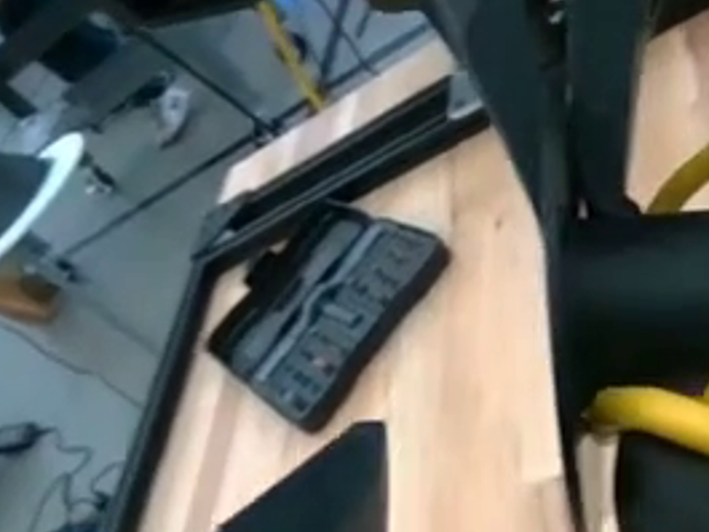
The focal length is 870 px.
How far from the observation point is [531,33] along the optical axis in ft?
0.44

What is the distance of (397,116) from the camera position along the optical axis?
29.45 inches

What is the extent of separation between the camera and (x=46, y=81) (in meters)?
3.80

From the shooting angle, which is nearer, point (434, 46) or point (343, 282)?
point (343, 282)

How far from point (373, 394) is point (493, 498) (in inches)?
5.62

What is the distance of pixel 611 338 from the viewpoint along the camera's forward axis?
0.375ft

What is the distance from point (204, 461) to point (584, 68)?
22.20 inches

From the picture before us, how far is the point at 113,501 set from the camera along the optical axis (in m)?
0.67

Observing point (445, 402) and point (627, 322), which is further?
point (445, 402)

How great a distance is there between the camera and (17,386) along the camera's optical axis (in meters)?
3.29

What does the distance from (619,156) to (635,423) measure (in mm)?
47

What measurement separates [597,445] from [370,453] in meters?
0.04

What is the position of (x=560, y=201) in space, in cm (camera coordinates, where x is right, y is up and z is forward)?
(3.0, 0.9, 12.2)

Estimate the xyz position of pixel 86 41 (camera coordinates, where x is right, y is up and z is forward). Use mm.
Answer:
(-1095, 926, 3741)

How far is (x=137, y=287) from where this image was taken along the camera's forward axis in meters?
3.16

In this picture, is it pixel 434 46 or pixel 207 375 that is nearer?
pixel 207 375

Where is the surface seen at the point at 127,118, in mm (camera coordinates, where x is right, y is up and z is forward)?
(-1081, 703, 4325)

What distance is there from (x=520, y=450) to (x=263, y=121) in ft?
8.40

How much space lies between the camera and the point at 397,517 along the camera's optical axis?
478 millimetres

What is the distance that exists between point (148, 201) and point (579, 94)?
3651 millimetres

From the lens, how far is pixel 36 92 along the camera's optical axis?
3793 millimetres

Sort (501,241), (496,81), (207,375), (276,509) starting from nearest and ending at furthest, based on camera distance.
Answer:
(276,509) < (496,81) < (501,241) < (207,375)

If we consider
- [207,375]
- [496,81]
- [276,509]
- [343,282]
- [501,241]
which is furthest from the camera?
[207,375]
